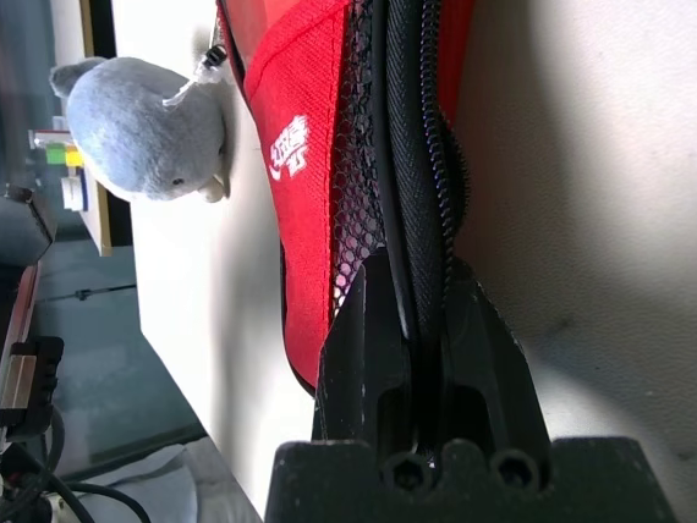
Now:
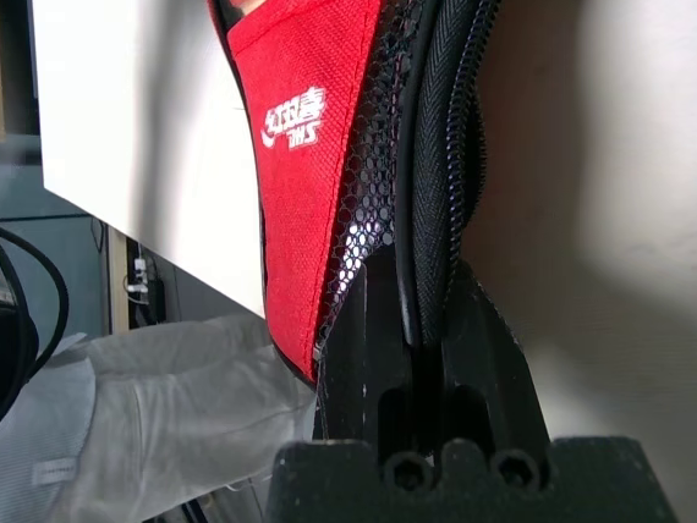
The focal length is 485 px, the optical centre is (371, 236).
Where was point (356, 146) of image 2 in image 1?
moved
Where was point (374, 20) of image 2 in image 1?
moved
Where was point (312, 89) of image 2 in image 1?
moved
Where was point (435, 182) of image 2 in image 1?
moved
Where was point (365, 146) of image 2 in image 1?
moved
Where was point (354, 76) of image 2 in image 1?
moved
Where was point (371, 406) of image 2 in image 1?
on the gripper
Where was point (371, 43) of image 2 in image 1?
moved
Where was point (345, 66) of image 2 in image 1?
moved
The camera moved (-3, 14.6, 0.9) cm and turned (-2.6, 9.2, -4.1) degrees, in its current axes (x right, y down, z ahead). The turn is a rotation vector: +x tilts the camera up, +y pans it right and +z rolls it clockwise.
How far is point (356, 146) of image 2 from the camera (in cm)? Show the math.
In image 1: it moved, so can't triangulate
Depth ≈ 11.0 cm
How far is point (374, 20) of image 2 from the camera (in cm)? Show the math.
In image 1: it moved, so can't triangulate
Depth ≈ 10.3 cm
